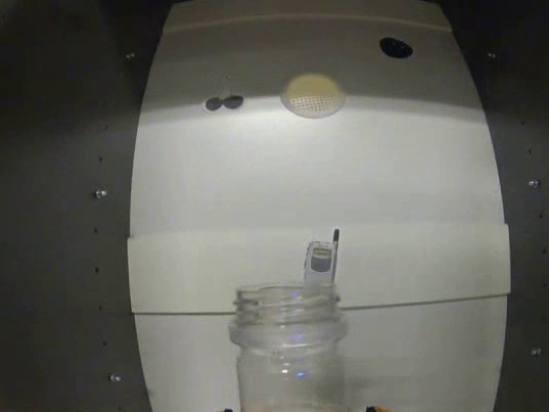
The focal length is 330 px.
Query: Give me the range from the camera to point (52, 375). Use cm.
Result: About 13.4 centimeters.
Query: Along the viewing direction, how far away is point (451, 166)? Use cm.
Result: About 26.4 centimeters.
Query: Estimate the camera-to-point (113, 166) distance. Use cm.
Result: About 25.1 centimeters.
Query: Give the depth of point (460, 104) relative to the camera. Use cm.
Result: About 28.4 centimeters.
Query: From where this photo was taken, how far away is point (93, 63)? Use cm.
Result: About 20.9 centimeters.
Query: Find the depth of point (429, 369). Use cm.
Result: About 21.9 centimeters.
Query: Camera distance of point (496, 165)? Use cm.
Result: About 26.3 centimeters.
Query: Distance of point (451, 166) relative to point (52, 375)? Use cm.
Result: About 35.1 centimeters.
